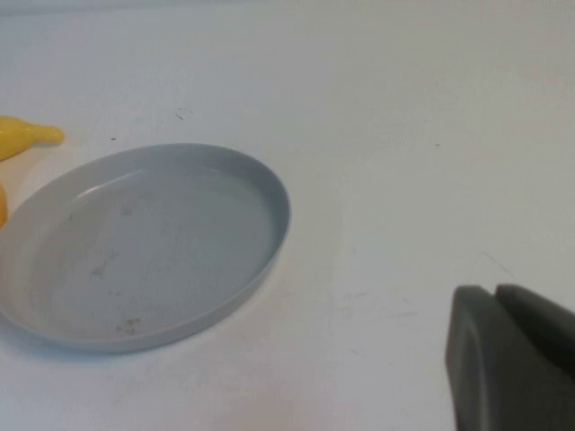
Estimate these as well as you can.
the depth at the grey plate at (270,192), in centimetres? 37.9 cm
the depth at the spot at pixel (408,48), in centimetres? 55.5 cm
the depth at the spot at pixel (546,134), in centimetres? 41.8 cm
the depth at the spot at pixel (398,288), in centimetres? 31.4 cm
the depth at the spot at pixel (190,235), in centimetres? 36.3 cm
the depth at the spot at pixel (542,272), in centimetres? 31.4 cm
